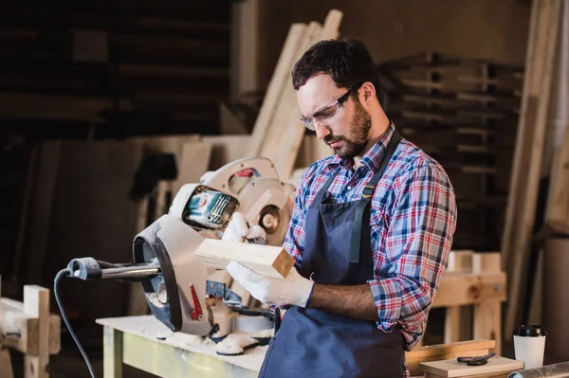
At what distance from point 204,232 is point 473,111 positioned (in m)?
5.29

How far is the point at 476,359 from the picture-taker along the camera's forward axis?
2295 mm

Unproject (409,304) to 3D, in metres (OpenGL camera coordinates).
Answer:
(0.30, -0.28, -2.01)

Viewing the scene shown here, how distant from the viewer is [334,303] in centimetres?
204

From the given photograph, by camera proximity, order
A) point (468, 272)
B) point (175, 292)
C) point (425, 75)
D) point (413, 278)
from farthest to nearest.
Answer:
1. point (425, 75)
2. point (468, 272)
3. point (175, 292)
4. point (413, 278)

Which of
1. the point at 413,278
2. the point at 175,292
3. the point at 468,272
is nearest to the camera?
the point at 413,278

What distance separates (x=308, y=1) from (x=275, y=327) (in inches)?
283

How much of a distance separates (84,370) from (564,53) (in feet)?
15.2

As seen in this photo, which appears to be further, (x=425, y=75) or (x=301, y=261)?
(x=425, y=75)

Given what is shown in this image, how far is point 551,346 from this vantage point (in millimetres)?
6133

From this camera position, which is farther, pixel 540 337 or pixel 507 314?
pixel 507 314

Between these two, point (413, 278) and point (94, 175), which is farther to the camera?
point (94, 175)

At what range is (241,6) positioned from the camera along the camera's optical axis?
28.9ft

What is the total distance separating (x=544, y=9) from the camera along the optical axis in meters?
6.84

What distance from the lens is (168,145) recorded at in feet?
22.1

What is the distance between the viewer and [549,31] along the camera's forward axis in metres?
6.84

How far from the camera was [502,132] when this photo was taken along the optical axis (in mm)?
8227

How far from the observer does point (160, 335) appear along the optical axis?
3.03 m

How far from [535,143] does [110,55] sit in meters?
4.51

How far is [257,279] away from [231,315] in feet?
3.49

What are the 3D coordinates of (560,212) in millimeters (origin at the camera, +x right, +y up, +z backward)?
(2164, -186, -6523)

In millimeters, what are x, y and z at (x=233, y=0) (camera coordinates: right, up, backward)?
(-539, 2007, -8859)

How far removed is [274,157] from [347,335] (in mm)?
3228
